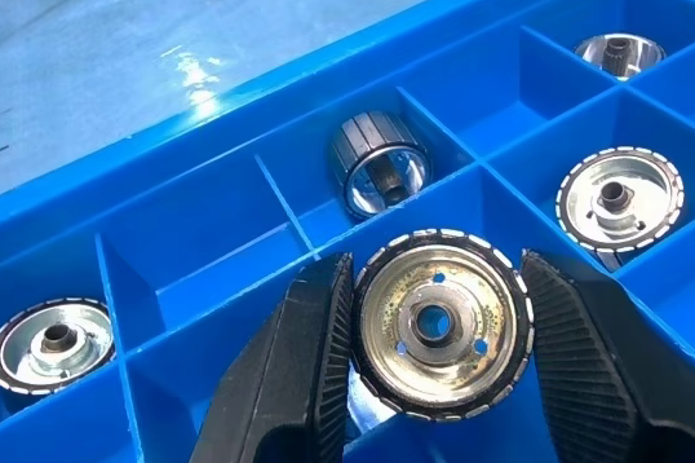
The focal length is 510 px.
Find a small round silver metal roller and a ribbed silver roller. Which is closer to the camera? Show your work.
Small round silver metal roller: pixel (443, 314), depth ≈ 9.6 cm
Ribbed silver roller: pixel (380, 162), depth ≈ 16.7 cm
Depths: 9.6 < 16.7
Answer: small round silver metal roller
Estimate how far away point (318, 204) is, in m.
0.187
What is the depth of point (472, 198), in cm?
15.4
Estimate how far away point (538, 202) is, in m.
0.168
